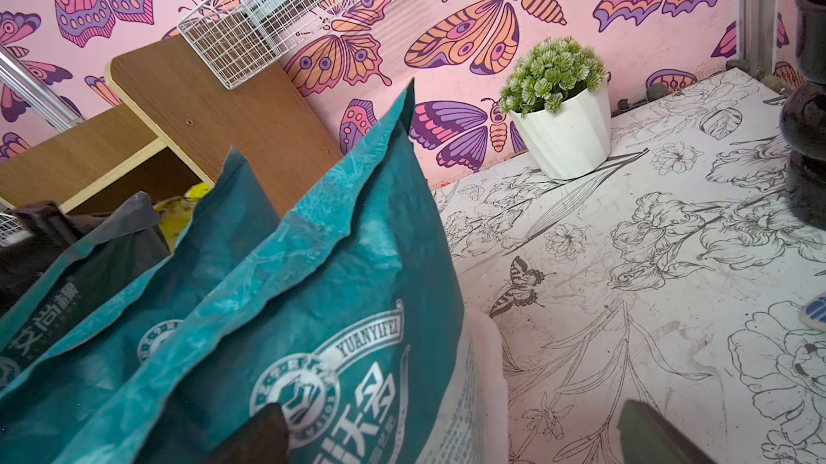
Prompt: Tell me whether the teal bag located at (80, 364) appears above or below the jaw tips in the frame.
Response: The teal bag located at (80, 364) appears above the jaw tips in the frame.

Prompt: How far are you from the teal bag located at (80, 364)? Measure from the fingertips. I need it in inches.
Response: Something like 6.3 inches.

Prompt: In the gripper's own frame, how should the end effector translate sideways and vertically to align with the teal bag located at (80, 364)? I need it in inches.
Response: Shift 6.1 inches to the left and 0.9 inches down.

